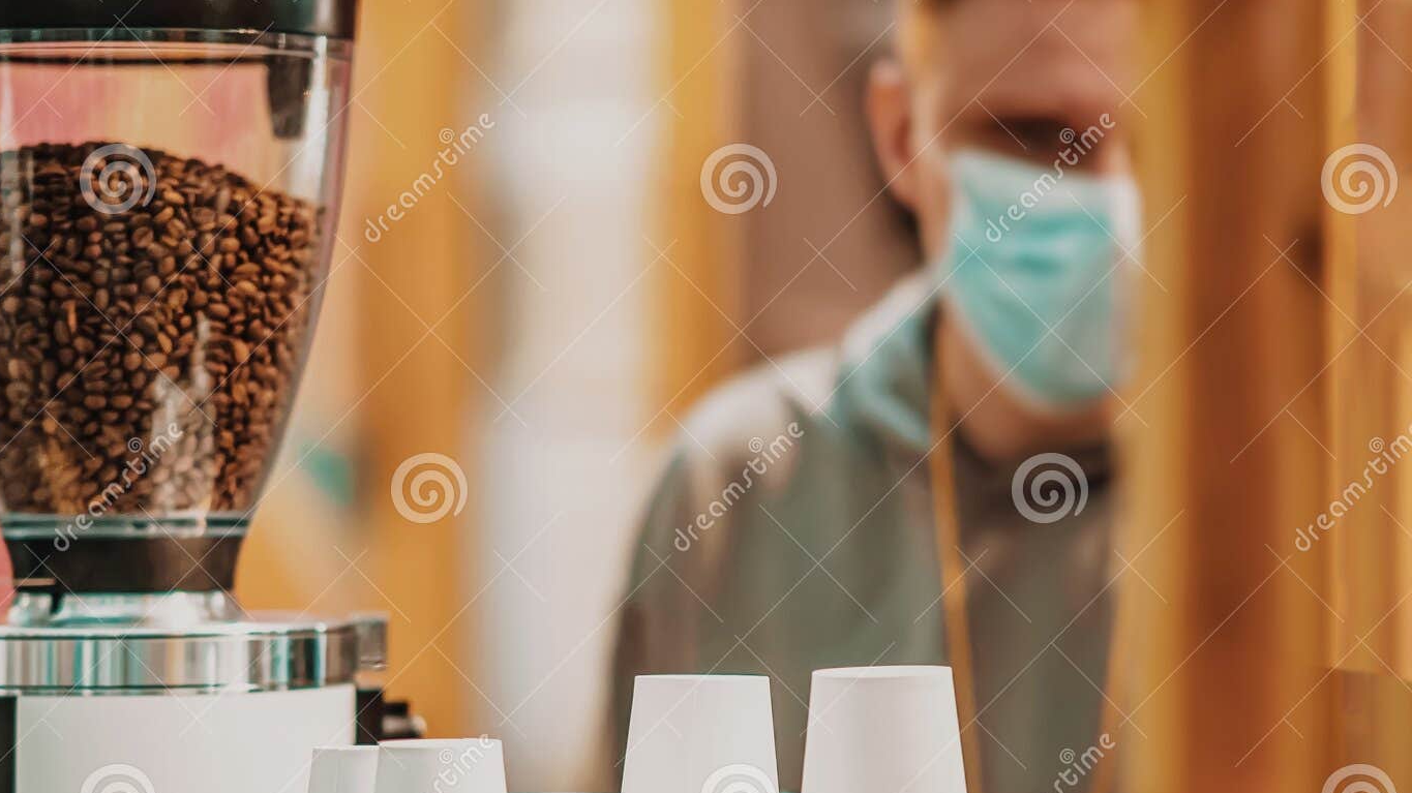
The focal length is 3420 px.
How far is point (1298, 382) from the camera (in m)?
1.504
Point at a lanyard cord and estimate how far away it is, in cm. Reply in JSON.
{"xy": [955, 597], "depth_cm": 154.7}
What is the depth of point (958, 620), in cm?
154.4
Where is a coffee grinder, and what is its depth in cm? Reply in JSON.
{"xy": [106, 515], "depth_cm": 118.3}
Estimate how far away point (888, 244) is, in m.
1.579
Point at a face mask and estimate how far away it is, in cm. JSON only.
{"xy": [1042, 274], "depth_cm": 154.8}
